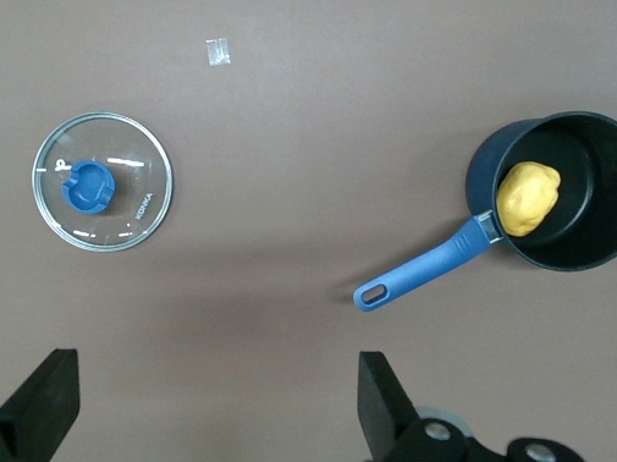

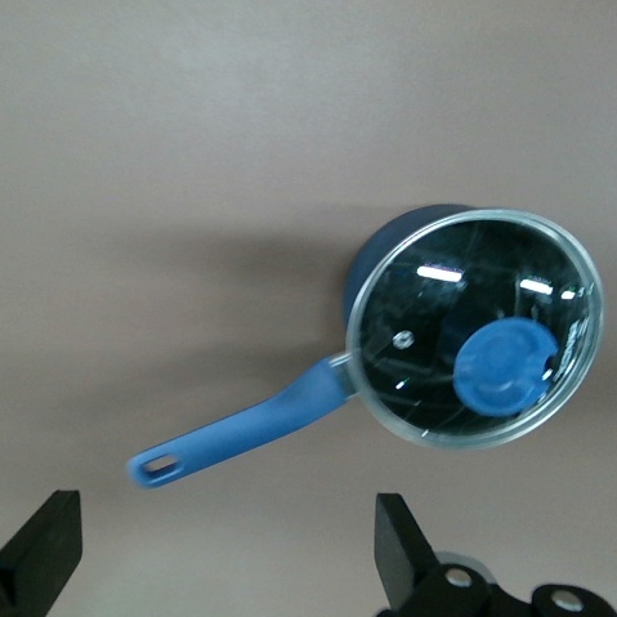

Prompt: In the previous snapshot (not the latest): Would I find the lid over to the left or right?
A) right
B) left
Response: B

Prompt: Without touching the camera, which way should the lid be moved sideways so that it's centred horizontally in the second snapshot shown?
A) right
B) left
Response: B

